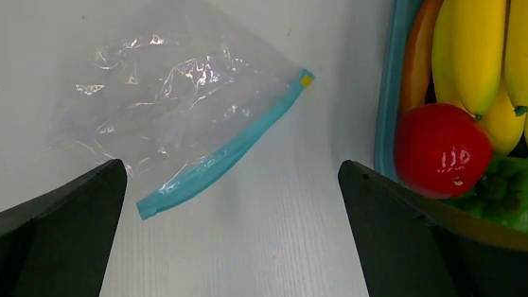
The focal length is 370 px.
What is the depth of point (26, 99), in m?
0.373
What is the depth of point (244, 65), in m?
0.390
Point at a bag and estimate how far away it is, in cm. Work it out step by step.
Location: (183, 88)
Endpoints: (106, 41), (240, 157)
Apparent span = sqrt((240 - 106)**2 + (157 - 41)**2) = 177 px
True span ~ 18.8 cm
Depth = focal length * true span / apparent span = 370 * 18.8 / 177 = 39.3 cm
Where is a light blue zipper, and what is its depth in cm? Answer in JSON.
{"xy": [229, 151], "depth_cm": 36.2}
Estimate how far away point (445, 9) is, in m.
0.324
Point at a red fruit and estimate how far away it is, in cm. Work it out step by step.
Location: (443, 151)
Endpoints: (443, 104), (443, 198)
Apparent span = 198 - 104 = 94 px
True span ~ 7.7 cm
Depth = focal length * true span / apparent span = 370 * 7.7 / 94 = 30.3 cm
